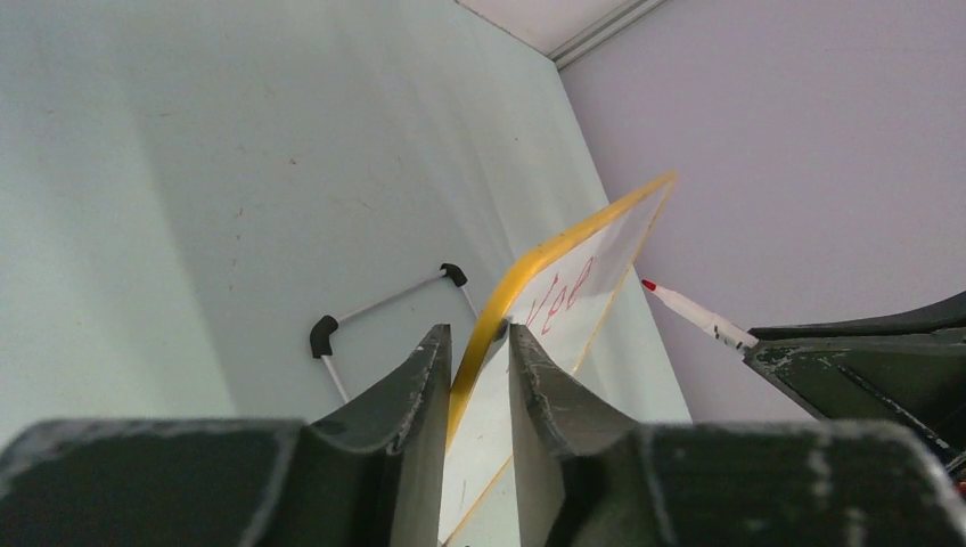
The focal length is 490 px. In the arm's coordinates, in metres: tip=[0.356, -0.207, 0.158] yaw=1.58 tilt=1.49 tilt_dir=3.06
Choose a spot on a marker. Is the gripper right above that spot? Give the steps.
Marker: at (712, 324)
Spot straight below the gripper: (481, 336)
Offset right in the image ≈ 0.119 m
Offset up in the image ≈ 0.038 m
Image right, in the arm's axes = (cos(yaw), sin(yaw)) = (cos(1.58), sin(1.58)) = (-0.009, 1.000)
Image up, in the arm's axes = (-sin(yaw), cos(yaw)) = (-1.000, -0.009)
Move = offset right × image right + offset up × image up = 0.119 × (-0.009, 1.000) + 0.038 × (-1.000, -0.009) = (-0.039, 0.119) m
New position = tip + move = (0.356, -0.207) + (-0.039, 0.119) = (0.317, -0.088) m
Length of the move = √((-0.039)² + 0.119²) = 0.125 m
Lined up (within 0.02 m)? 0.125 ≥ 0.02, so no
